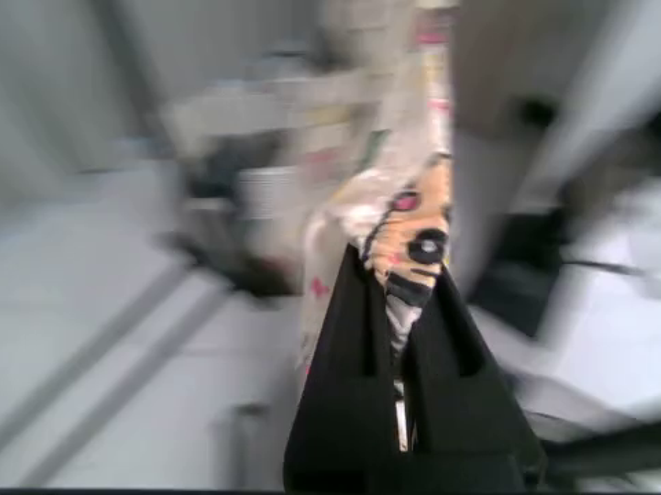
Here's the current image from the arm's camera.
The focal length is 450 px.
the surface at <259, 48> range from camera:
71in
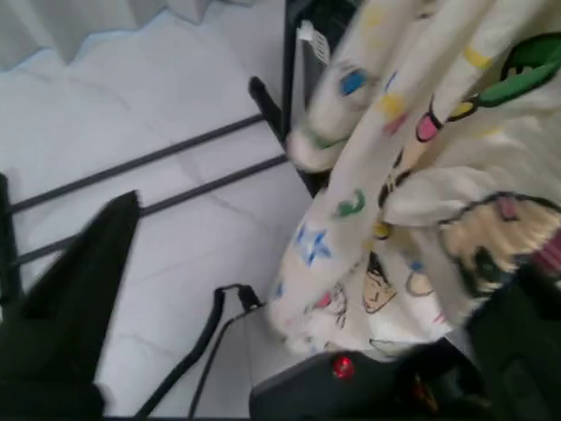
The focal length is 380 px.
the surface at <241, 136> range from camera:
39in
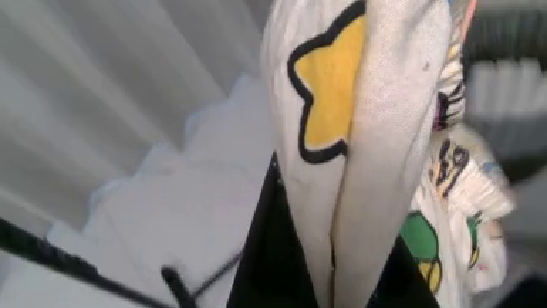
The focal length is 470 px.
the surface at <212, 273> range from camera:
51in
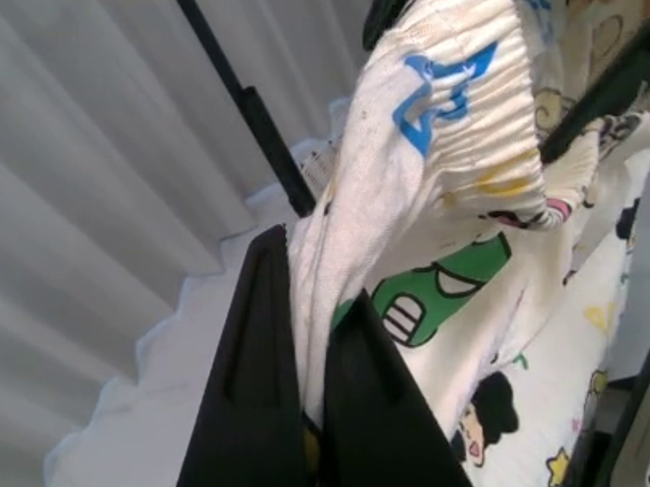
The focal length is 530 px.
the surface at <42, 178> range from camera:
44in
